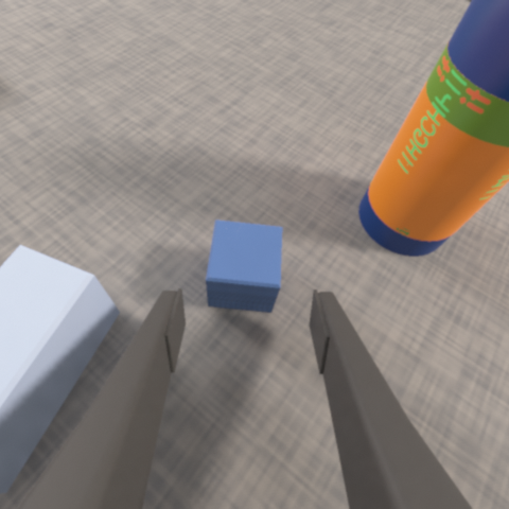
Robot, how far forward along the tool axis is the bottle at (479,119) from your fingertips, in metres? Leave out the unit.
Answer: 0.013
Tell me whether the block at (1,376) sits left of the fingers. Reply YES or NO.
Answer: YES
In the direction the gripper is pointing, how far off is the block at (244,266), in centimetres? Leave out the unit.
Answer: 0.8
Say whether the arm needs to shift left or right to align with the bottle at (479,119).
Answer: right
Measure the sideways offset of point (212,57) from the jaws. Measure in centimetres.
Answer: left by 2.7
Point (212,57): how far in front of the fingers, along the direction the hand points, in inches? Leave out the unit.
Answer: 7.3
